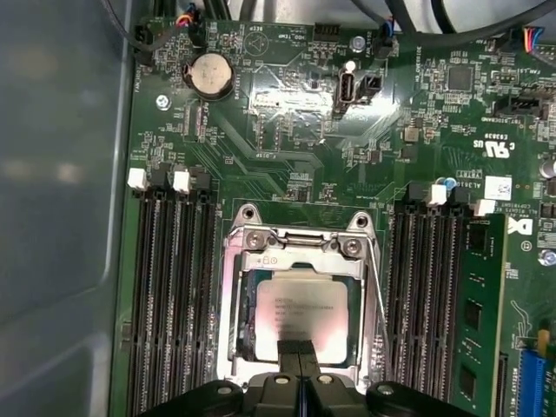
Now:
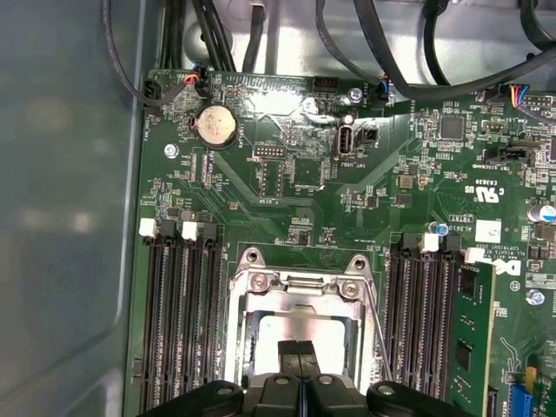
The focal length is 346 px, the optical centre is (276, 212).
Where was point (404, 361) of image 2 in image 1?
[409, 325]
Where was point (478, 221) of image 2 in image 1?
[487, 178]
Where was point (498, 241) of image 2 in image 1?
[508, 198]
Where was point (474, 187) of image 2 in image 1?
[483, 141]
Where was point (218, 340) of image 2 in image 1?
[212, 302]
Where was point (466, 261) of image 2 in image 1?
[476, 214]
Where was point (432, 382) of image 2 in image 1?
[438, 347]
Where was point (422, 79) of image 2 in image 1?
[427, 28]
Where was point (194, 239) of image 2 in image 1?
[186, 191]
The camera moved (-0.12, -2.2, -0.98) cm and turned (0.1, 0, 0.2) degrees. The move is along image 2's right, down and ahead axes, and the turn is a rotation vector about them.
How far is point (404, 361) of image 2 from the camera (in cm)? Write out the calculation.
In image 1: (409, 325)
Lens distortion: small
Without the rotation = (409, 325) rotated by (-0.1, 0, -0.2) degrees = (409, 325)
Shift in y = 325 - 361 = -36 px
Pixels from centre = 325 - 212 = 113 px
Depth = (focal length × move down - pixels from centre × move ahead) / shift = (346 × (-2.2) - 113 × (-0.98)) / (-36) = (-761.2 - (-110.74)) / (-36) = -650.46 / (-36) = 18.1 cm
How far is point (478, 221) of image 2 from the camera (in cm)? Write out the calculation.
In image 1: (487, 178)
Lens distortion: small
Without the rotation = (487, 178) rotated by (-0.1, 0, -0.2) degrees = (487, 178)
Shift in y = 178 - 221 = -43 px
Pixels from centre = 178 - 212 = -34 px
Depth = (focal length × move down - pixels from centre × move ahead) / shift = (346 × (-2.2) - (-34) × (-0.98)) / (-43) = (-761.2 - 33.32) / (-43) = -794.52 / (-43) = 18.5 cm
